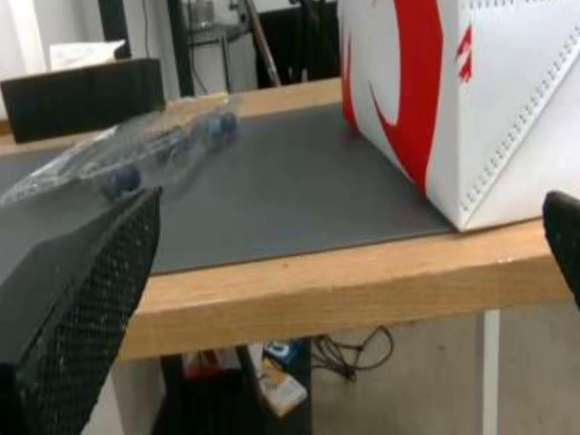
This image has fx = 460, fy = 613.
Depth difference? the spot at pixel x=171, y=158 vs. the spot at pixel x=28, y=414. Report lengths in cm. By about 38.5 centimetres.
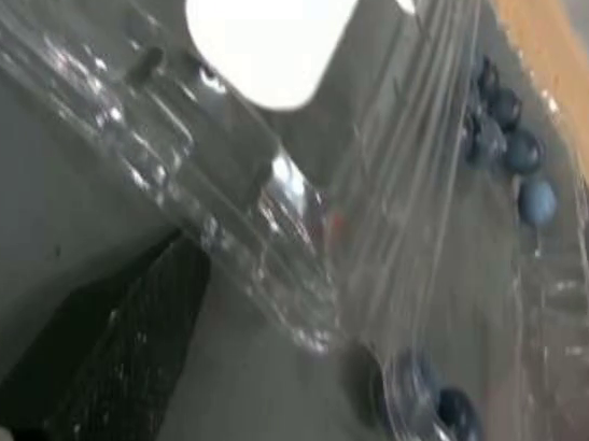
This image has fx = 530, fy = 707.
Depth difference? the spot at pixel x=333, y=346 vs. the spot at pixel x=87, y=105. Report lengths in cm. By about 3.0 centimetres.
